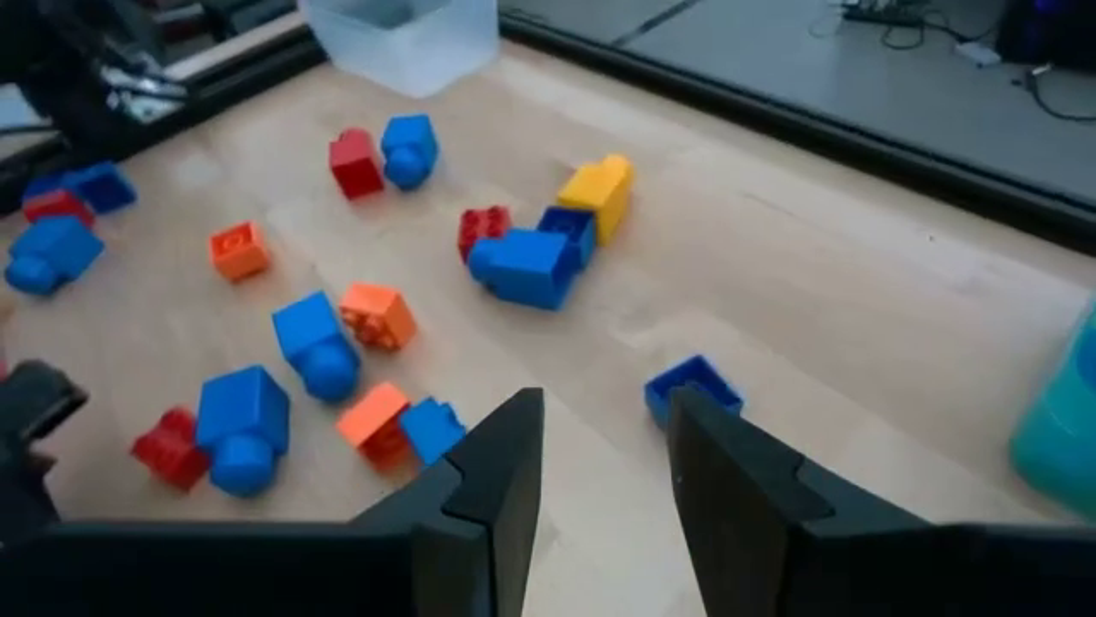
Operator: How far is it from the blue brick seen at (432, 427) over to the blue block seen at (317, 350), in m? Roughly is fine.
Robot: 0.09 metres
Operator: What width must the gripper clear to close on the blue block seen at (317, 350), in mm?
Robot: 30 millimetres
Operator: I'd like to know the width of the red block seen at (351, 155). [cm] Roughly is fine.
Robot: 4 centimetres
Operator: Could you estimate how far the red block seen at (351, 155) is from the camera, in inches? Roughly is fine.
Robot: 16 inches
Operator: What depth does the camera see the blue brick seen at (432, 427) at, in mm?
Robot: 250 millimetres
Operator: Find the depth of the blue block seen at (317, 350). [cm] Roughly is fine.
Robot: 29 centimetres
